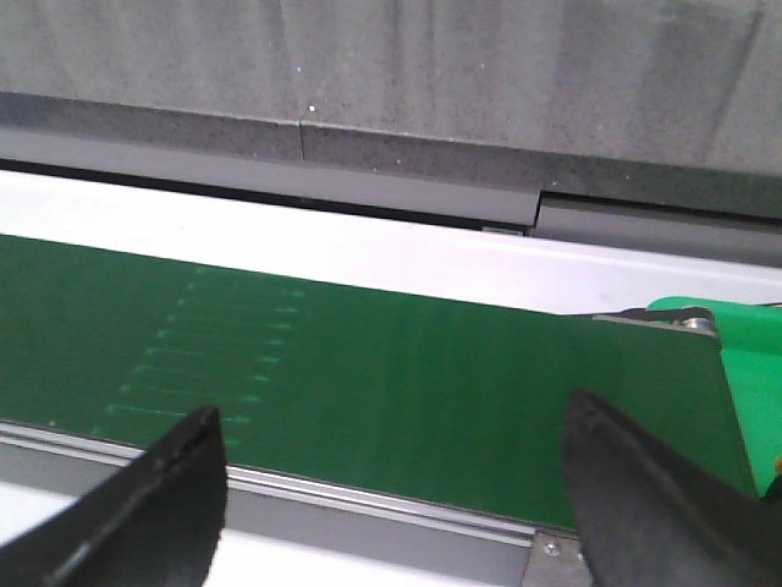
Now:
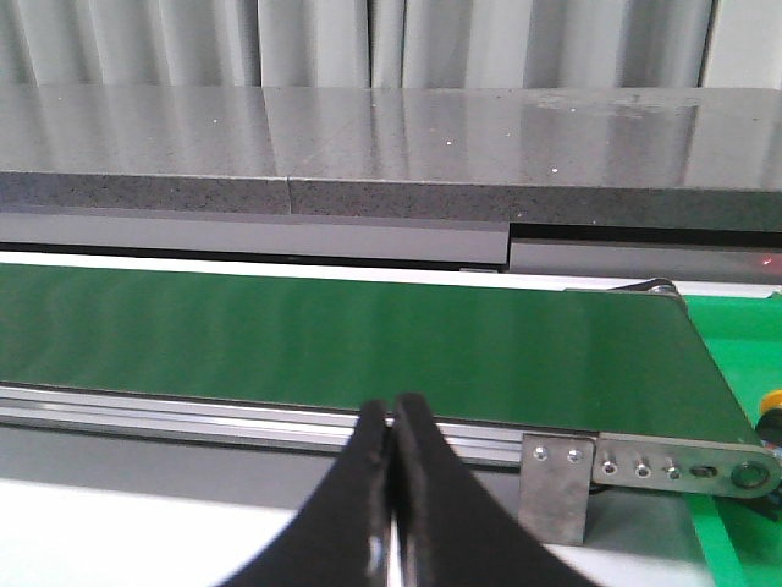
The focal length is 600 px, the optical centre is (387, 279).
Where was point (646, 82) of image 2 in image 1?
out of view
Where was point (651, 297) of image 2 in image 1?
[687, 336]
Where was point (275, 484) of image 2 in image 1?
[286, 513]
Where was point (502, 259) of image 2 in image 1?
[529, 221]
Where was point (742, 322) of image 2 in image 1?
[775, 336]
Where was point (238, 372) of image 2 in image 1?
[248, 424]
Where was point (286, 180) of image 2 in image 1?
[298, 125]
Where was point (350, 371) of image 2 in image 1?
[363, 429]
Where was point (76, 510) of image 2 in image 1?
hidden
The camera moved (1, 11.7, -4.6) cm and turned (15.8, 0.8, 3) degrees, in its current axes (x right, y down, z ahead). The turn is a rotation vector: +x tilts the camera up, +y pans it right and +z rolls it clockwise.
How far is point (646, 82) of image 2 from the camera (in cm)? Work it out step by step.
Match in image 1: out of view, so can't triangulate
Depth ≈ 112.9 cm
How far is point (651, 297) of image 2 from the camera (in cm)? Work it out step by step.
Match in image 1: (687, 336)
Lens distortion: small
Corrected for the turn = (687, 336) rotated by (-15.8, -0.8, -3) degrees = (702, 494)
Parallax in y = 494 - 297 = 197 px
Pixels from centre = 494 - 279 = 215 px
Depth = (focal length × move down - pixels from centre × move ahead) / parallax = (600 × 11.7 - 215 × (-4.6)) / 197 = (7020 - (-989)) / 197 = 8009 / 197 = 40.7 cm
